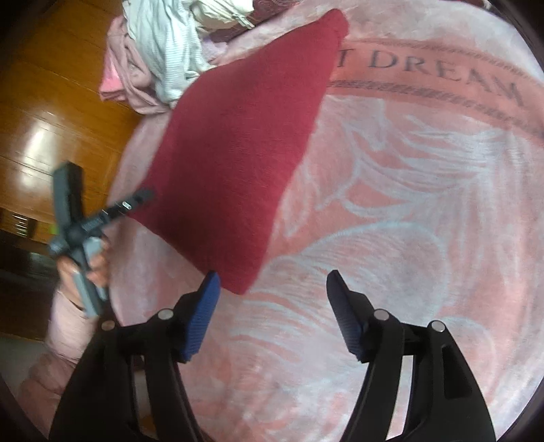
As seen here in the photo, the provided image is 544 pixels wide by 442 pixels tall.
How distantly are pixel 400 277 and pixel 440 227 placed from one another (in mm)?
50

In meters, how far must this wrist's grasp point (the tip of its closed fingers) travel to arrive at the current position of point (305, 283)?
0.054

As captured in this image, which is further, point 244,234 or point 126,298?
point 126,298

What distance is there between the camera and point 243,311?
0.198 meters

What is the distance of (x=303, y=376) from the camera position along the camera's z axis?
14.9cm

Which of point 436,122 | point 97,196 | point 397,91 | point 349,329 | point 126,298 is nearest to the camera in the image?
point 349,329

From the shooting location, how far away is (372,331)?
6.9 centimetres

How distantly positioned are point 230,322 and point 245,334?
2.3cm

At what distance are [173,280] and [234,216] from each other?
15.5cm

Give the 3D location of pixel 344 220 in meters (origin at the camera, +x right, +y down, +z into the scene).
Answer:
(0.060, -0.002, 0.168)

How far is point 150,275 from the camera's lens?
0.316 m

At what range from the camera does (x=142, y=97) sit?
427 mm

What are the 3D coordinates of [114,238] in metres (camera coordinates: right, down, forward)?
(-0.457, 0.045, 0.476)

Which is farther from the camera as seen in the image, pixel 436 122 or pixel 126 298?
pixel 126 298

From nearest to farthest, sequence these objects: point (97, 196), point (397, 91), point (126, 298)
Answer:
1. point (397, 91)
2. point (126, 298)
3. point (97, 196)

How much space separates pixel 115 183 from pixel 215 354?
0.751 m

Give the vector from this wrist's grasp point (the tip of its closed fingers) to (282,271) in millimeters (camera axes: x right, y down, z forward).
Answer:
(8, 8, 58)

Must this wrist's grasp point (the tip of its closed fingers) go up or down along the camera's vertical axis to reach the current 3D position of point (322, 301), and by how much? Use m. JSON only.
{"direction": "down", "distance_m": 0.029}

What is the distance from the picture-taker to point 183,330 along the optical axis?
0.070 m

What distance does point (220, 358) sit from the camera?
0.202 meters

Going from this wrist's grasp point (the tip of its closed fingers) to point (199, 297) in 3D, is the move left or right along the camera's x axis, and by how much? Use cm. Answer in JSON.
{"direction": "left", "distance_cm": 3.6}

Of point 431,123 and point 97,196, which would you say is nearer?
point 431,123

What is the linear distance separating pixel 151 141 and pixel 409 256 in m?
0.602

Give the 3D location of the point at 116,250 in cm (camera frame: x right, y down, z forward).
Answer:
(-43.3, 7.5, 45.4)

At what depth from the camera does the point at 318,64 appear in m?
0.194

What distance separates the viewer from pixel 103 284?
20.8 centimetres

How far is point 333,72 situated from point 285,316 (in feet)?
0.912
